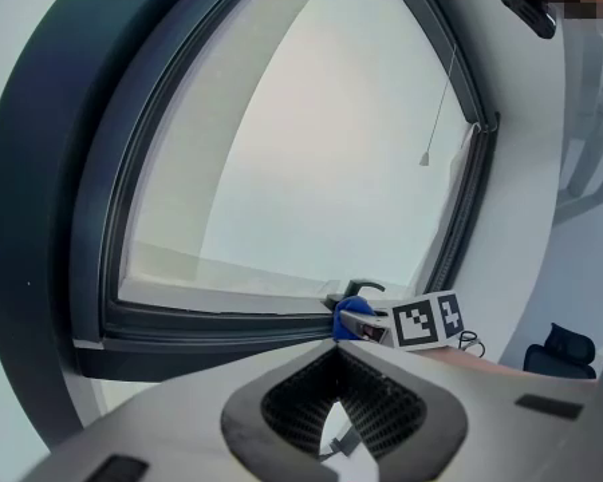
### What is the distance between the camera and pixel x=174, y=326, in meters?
about 0.209m

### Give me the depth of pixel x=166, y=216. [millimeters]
about 228mm

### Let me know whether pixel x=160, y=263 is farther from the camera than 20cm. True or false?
true

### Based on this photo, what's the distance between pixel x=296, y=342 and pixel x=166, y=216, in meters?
about 0.241m

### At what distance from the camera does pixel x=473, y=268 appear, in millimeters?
about 536mm

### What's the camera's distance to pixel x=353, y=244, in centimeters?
about 40.3cm

